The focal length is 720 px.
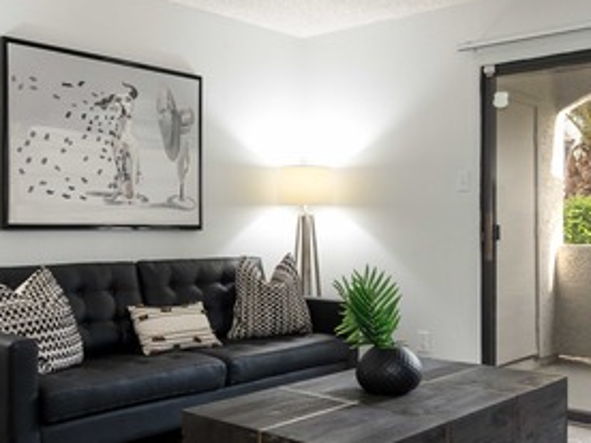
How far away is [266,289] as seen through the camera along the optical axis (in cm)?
427

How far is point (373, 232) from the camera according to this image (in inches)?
198

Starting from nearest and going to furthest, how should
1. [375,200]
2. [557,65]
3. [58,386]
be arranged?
[58,386], [557,65], [375,200]

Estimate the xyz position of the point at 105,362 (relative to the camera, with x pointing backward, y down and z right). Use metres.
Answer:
(-3.43, 0.67, -0.89)

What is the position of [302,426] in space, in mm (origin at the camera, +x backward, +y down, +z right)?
(-2208, 640, 25)

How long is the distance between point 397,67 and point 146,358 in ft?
8.61

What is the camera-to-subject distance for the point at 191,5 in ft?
15.4

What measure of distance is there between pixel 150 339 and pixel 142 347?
8cm

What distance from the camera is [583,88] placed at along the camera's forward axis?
406cm

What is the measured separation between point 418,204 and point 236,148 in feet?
4.27

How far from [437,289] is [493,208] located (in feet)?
2.14

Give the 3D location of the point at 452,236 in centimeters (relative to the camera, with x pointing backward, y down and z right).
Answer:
(-458, 10, 102)

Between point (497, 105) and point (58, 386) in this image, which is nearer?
point (58, 386)

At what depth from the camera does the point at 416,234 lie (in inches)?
188

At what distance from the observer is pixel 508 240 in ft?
14.2

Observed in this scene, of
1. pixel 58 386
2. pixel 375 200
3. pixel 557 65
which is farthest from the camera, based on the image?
pixel 375 200

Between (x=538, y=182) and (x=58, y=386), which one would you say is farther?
(x=538, y=182)

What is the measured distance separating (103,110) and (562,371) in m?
3.04

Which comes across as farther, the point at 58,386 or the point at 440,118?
the point at 440,118

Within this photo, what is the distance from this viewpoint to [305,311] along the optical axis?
4.38 m

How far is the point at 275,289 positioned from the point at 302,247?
901 millimetres

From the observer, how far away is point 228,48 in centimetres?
494

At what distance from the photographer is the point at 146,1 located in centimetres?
446
